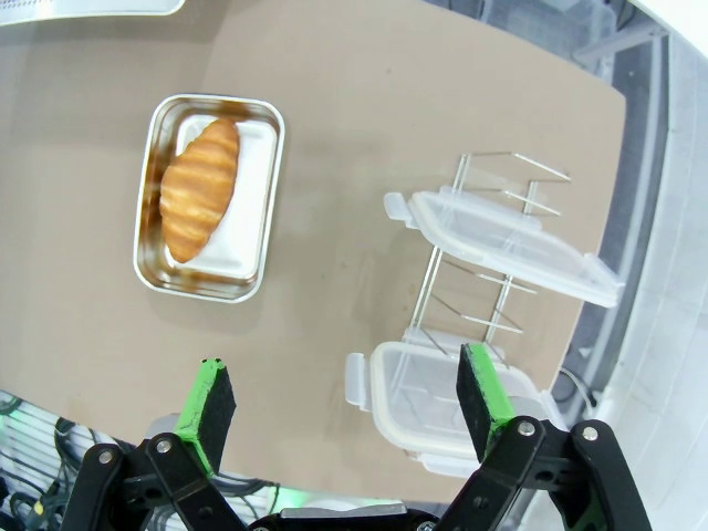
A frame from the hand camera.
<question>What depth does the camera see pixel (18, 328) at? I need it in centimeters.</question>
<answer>39.2 cm</answer>
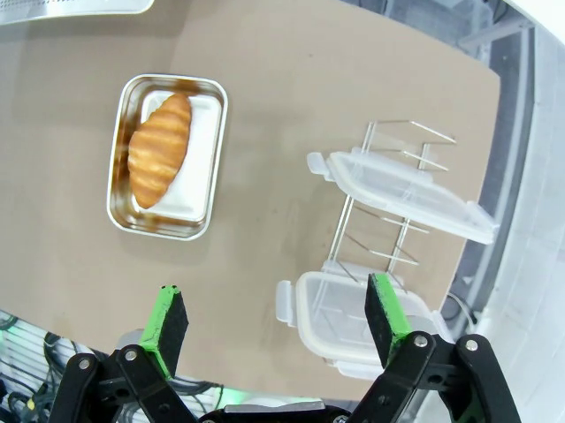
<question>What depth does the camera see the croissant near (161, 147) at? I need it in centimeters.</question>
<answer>33.6 cm</answer>
